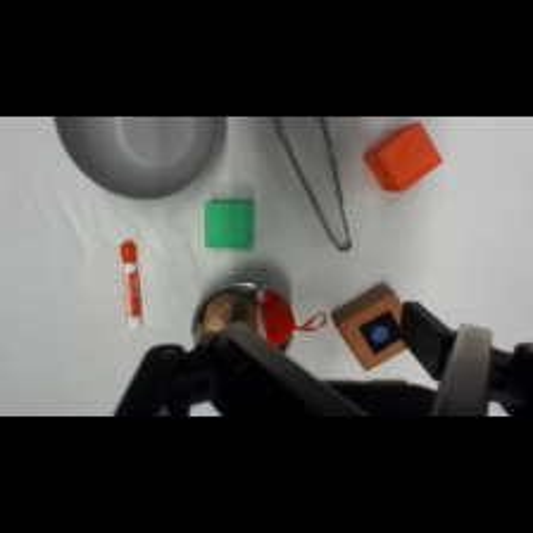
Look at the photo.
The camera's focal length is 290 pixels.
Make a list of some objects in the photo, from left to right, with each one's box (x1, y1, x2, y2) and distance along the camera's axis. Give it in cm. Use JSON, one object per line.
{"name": "gray bowl", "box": [55, 117, 224, 200], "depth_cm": 37.1}
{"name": "red marker", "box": [121, 243, 143, 328], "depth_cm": 41.4}
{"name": "gray bowl", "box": [190, 283, 293, 352], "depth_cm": 37.5}
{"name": "green block", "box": [205, 202, 255, 250], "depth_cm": 34.7}
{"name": "brown wooden block", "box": [331, 286, 407, 371], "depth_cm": 39.6}
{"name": "orange block", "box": [364, 124, 443, 193], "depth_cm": 32.8}

